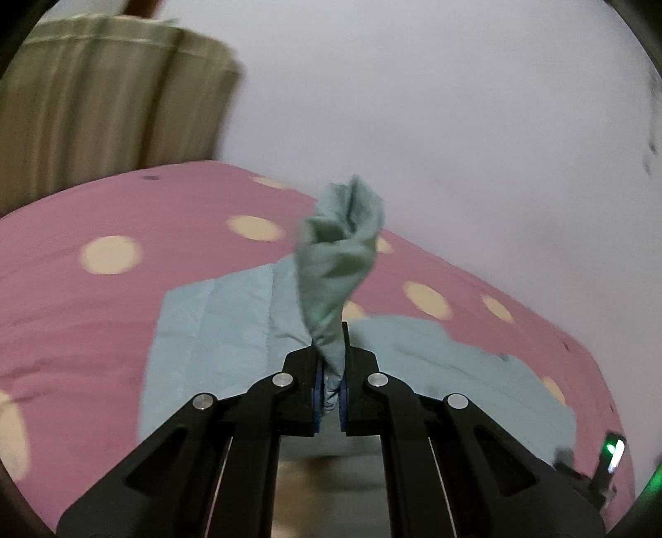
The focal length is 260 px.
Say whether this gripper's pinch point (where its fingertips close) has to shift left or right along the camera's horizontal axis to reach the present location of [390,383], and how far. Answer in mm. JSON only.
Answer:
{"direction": "right", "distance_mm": 19}

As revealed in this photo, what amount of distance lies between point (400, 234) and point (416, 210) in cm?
9.5

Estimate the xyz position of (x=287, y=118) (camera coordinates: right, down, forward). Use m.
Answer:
(-0.153, -0.525, 0.763)

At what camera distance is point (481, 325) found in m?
0.494

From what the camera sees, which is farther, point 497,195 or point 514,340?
point 497,195

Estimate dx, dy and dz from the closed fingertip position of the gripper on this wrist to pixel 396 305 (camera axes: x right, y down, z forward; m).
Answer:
(0.120, 0.029, 0.323)

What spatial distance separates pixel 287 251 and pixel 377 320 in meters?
0.213

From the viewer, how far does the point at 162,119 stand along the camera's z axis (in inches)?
22.44

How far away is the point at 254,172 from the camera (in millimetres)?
873

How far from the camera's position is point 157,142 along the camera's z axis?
1.980 ft

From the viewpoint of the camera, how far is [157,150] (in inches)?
24.56

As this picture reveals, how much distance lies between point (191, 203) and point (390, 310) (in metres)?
0.488

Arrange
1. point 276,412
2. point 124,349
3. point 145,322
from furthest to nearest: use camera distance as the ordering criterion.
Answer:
point 145,322, point 124,349, point 276,412

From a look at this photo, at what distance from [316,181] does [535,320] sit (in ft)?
2.908

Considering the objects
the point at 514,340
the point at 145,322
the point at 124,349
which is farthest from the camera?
the point at 514,340

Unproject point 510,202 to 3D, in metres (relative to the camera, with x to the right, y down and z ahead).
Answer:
(0.561, -0.212, 0.636)

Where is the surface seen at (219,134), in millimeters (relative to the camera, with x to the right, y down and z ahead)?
(-456, -551, 863)

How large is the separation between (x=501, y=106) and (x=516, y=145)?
0.132 metres

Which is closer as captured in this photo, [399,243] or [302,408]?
[302,408]

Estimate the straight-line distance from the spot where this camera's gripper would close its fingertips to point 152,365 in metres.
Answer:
0.191

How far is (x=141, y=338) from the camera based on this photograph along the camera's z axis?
21.6 centimetres

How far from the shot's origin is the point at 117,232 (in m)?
0.333

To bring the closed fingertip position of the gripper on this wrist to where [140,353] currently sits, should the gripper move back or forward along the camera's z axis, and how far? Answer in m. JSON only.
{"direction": "forward", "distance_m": 0.071}

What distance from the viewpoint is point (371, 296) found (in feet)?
1.472

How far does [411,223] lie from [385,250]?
0.658ft

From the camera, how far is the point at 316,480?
16.7 cm

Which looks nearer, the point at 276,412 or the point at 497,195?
the point at 276,412
